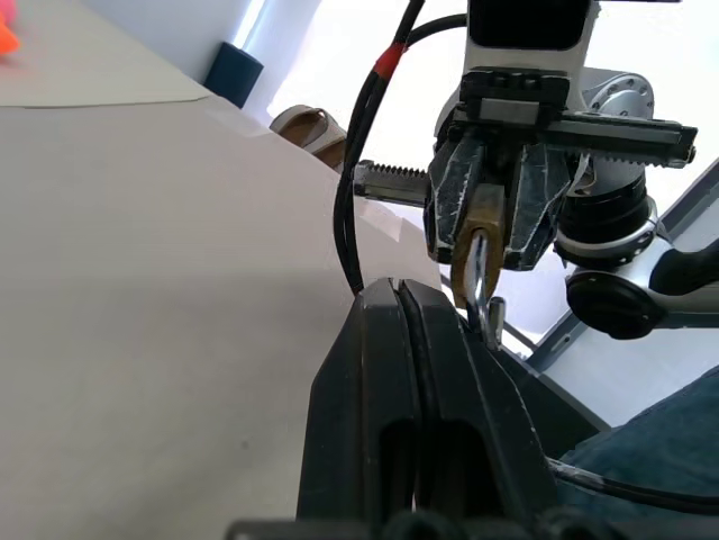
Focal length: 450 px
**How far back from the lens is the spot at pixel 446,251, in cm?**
Estimated at 10.8 cm.

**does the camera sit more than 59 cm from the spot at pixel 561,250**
No

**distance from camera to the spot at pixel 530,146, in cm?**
Its depth is about 14.7 cm.

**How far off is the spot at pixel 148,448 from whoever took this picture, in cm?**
16.7 cm or so.

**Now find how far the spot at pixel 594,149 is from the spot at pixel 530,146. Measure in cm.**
I'd say 2.3 cm.

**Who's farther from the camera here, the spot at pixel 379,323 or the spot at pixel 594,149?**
The spot at pixel 594,149, by depth.

